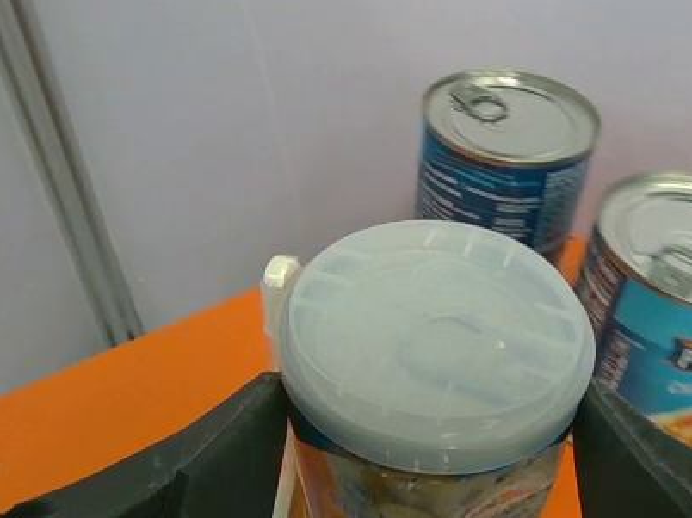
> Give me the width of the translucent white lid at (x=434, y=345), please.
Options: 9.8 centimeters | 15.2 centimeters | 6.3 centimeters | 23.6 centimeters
6.3 centimeters
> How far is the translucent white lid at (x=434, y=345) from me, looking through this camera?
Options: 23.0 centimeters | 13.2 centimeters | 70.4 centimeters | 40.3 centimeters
13.2 centimeters
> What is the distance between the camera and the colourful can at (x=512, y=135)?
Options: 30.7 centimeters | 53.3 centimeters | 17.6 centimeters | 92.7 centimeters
30.7 centimeters
